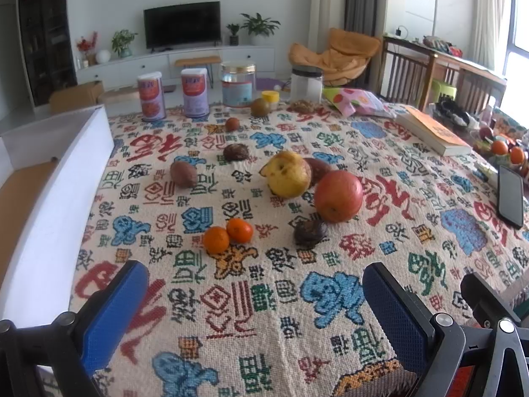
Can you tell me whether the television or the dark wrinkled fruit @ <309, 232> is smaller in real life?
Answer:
the dark wrinkled fruit
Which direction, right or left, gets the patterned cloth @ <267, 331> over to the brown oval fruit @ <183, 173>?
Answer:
left
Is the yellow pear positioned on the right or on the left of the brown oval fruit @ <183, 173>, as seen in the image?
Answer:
right
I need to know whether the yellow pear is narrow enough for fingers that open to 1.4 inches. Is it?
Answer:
no
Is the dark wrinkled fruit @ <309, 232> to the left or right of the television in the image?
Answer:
right
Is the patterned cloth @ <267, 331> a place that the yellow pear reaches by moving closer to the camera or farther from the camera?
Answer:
closer
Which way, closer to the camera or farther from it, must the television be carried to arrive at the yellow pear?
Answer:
closer
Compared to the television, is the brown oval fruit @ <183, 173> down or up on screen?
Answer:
down
